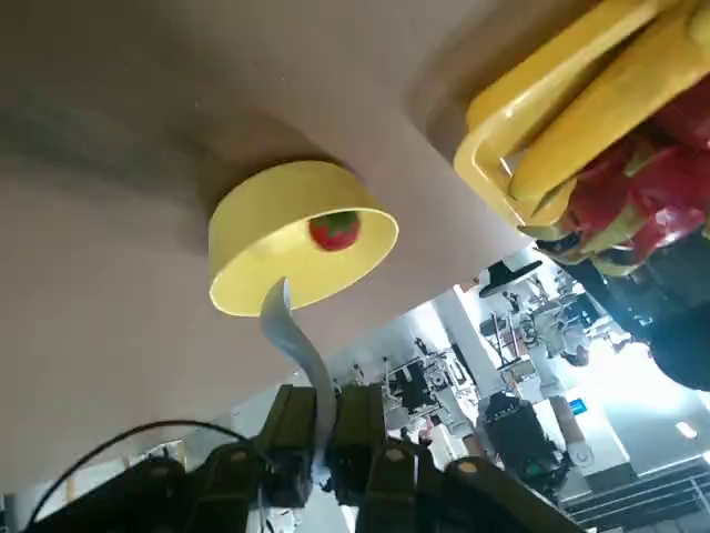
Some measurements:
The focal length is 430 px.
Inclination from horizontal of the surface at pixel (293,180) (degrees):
74
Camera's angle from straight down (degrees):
69
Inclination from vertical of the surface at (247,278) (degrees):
25
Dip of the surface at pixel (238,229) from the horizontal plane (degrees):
76
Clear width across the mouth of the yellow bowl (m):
0.111
